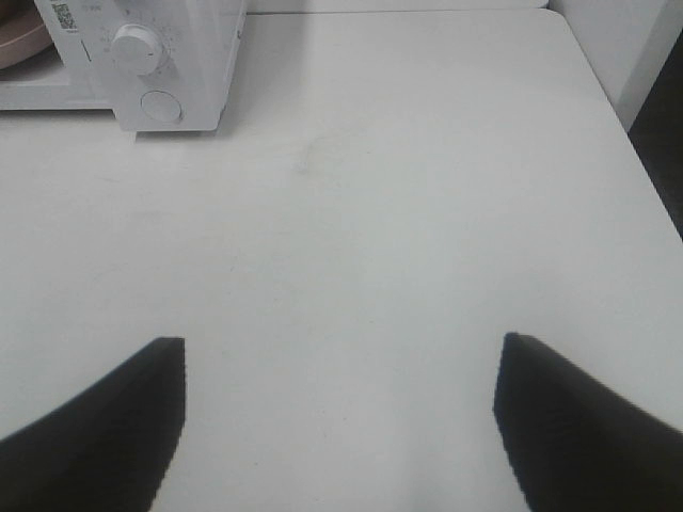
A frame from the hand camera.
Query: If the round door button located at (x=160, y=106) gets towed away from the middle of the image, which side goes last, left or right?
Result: right
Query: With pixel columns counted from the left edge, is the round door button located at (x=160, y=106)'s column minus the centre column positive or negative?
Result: negative
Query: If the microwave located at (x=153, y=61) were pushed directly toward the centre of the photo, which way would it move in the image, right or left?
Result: right
